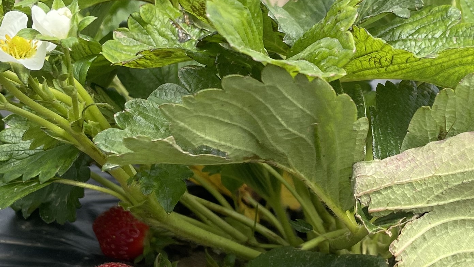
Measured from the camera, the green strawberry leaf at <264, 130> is 28.0 centimetres away.
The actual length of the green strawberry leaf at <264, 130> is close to 7.1 centimetres.
